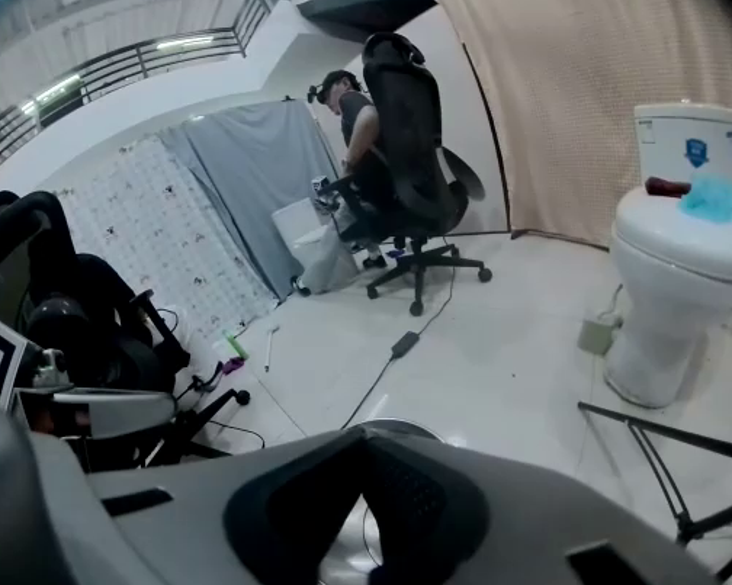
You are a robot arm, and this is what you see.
Need depth of the spot at pixel (196, 299) from the camera. In metres, please.
Answer:
1.37 metres
Need depth of the spot at pixel (230, 286) from the camera. In metres, please.
Answer:
1.52 metres
Need depth of the spot at pixel (160, 285) from the camera. In metres, please.
Answer:
1.20 metres
Need depth of the spot at pixel (507, 243) from the camera. In metres, please.
Answer:
1.23 metres
Need depth of the spot at pixel (238, 291) from the camera. In metres, please.
Answer:
1.56 metres
Need depth of the spot at pixel (421, 321) from the camera. In metres, please.
Answer:
0.90 metres
1.2 metres — is the spot at pixel (247, 257) closer than that to the camera? Answer yes or no.
Answer:
no
What is the direct line distance between the spot at pixel (507, 243) and the spot at pixel (247, 257) (metres)?
Answer:
1.82 metres
